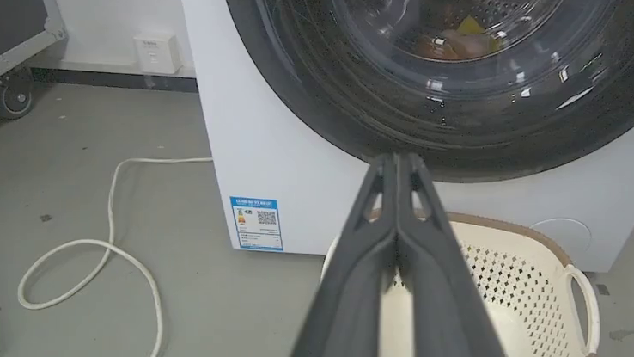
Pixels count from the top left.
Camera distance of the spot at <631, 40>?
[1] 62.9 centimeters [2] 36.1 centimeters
2
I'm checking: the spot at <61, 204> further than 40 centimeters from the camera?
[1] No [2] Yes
2
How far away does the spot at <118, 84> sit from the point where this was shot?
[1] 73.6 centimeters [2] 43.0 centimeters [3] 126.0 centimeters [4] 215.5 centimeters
3
